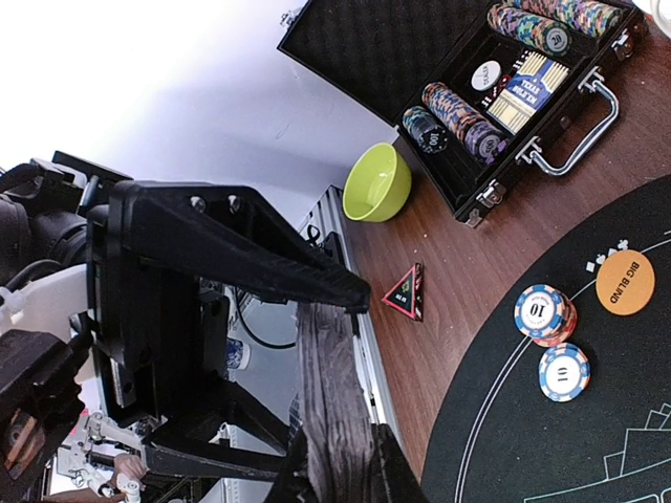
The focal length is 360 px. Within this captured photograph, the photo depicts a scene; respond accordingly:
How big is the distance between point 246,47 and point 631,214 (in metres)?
0.53

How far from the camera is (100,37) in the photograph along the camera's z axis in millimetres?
397

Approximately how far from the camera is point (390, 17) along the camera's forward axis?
1.354ft

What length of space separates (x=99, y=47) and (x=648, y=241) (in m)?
0.72

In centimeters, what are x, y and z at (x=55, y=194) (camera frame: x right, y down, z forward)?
(-18.3, -3.5, 17.5)

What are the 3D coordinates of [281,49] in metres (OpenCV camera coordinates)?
(-0.083, -0.278, 0.441)

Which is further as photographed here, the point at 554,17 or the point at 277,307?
the point at 277,307

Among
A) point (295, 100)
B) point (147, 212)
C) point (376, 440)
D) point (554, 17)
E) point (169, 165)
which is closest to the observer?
point (376, 440)

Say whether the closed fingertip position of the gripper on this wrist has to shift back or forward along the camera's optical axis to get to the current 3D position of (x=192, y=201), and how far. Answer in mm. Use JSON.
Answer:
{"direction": "forward", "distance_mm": 22}

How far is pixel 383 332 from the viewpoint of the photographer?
42.5cm

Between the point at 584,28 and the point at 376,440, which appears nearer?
the point at 376,440

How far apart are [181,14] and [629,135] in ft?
1.88

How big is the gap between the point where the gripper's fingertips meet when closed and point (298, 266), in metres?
0.05

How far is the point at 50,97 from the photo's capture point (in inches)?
17.30

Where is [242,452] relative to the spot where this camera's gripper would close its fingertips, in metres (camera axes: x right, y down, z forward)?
(-0.043, 0.031, 0.037)

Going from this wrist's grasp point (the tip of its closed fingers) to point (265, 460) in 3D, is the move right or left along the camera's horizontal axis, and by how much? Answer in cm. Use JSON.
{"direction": "left", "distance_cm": 3.2}

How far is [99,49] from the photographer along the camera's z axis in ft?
1.35

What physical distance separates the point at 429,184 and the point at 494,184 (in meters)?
0.13

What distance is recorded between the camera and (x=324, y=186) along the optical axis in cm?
67.5

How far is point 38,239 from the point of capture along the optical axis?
5.69 inches

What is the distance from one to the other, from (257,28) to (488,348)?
511mm

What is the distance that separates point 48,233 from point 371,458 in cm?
19.0

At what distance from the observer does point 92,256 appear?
110 millimetres

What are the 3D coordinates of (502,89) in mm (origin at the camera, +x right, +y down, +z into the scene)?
(183, -180, 347)

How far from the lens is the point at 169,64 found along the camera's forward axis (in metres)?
0.46

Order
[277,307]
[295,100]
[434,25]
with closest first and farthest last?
[434,25] → [295,100] → [277,307]
